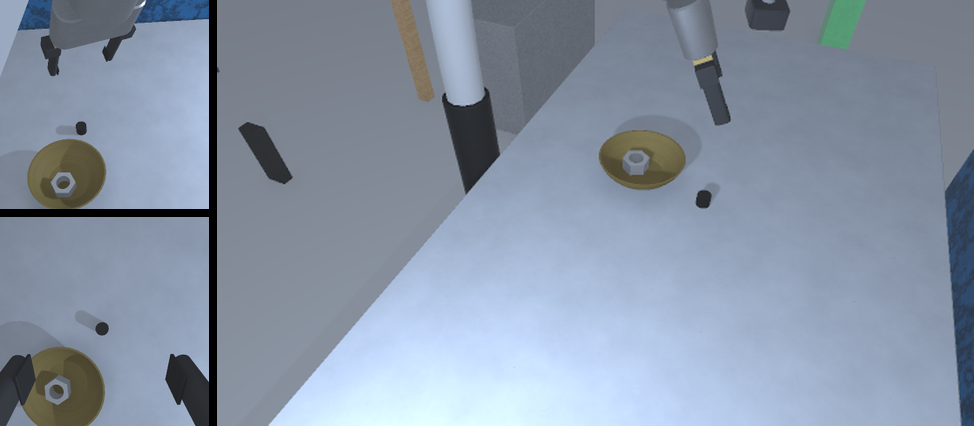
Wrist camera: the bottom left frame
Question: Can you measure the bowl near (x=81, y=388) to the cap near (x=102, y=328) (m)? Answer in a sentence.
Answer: The actual distance between the bowl near (x=81, y=388) and the cap near (x=102, y=328) is close to 0.115 meters.

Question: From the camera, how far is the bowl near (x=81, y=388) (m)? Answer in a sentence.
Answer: By my estimate, the bowl near (x=81, y=388) is 0.304 meters from the camera.

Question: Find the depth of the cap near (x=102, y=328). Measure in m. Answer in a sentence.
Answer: Relative to the camera, the cap near (x=102, y=328) sits at a depth of 0.284 meters.

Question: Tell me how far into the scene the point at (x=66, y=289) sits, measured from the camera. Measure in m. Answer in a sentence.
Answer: The camera sees the point at (x=66, y=289) at a depth of 0.305 meters.

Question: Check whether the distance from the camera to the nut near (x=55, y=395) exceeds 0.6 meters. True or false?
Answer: False.

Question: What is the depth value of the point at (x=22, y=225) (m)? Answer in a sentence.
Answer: The distance between the camera and the point at (x=22, y=225) comes out to 0.305 meters.

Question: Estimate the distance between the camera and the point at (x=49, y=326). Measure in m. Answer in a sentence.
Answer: The estimated depth of the point at (x=49, y=326) from the camera is 0.308 meters.

